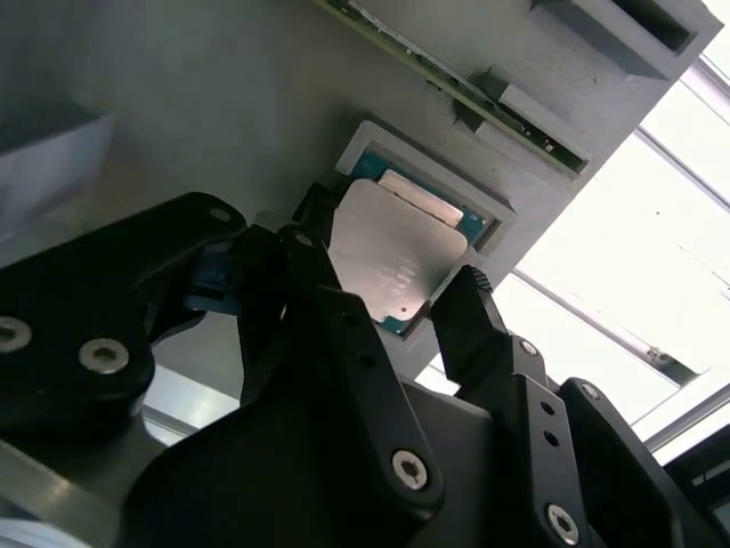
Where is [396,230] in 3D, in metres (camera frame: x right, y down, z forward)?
(0.010, -0.013, 0.142)

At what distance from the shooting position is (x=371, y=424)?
6.7 cm

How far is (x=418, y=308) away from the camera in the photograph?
0.157m

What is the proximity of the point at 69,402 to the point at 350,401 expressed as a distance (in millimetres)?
38

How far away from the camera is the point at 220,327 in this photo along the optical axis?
0.181 metres

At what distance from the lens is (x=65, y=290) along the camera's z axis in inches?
2.73

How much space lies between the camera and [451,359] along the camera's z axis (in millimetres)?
136

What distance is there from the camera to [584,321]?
0.184 m

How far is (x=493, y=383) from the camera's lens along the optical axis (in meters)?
0.108

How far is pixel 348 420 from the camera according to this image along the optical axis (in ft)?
0.225

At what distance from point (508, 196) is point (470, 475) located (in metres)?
0.098

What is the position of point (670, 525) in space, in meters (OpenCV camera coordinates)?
(0.055, 0.046, 0.080)

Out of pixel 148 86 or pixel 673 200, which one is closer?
pixel 148 86

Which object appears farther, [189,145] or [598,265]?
[598,265]

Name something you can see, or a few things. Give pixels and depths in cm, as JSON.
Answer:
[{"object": "cpu", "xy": [394, 257], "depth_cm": 14.7}]

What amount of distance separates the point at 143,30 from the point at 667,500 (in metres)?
0.172

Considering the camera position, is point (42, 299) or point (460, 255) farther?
point (460, 255)

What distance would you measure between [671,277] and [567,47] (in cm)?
10.1
